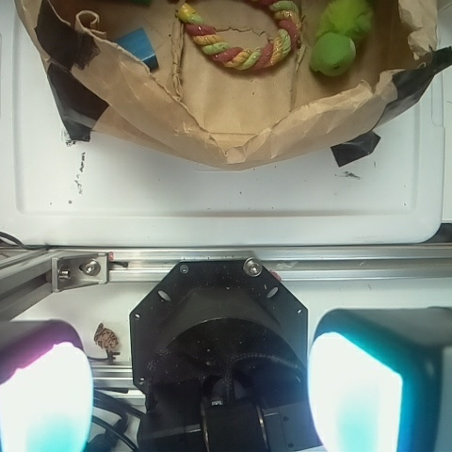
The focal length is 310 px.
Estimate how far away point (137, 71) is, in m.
0.151
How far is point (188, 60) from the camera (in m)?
0.300
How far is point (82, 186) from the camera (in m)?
0.301
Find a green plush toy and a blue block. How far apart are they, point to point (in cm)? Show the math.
Green plush toy: at (347, 19), depth ≈ 25.3 cm
Blue block: at (135, 41), depth ≈ 27.5 cm
Difference across the image ≈ 18.8 cm
Depth difference = 27.5 - 25.3 = 2.2 cm
Straight-line distance = √(difference across the image² + depth difference²) = √(18.8² + 2.2²) = 18.9 cm
